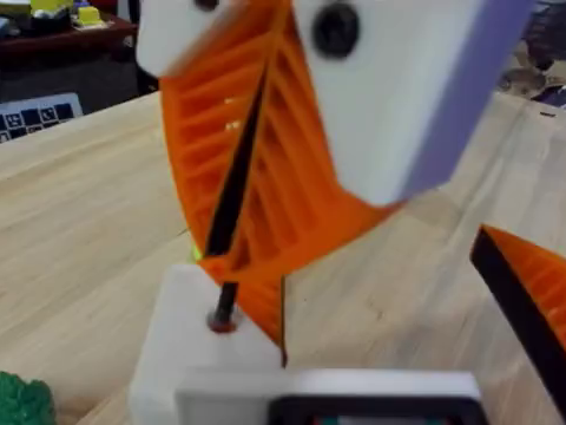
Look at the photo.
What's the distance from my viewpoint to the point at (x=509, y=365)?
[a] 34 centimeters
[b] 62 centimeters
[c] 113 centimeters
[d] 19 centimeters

a

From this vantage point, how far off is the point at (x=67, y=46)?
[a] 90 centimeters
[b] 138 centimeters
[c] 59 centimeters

b

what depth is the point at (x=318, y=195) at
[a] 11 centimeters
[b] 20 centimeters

a

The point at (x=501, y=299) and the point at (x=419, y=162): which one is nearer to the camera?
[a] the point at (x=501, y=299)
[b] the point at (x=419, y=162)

b

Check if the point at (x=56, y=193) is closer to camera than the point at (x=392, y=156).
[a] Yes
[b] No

b

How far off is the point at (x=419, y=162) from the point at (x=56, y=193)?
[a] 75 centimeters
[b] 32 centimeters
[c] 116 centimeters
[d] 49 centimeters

d

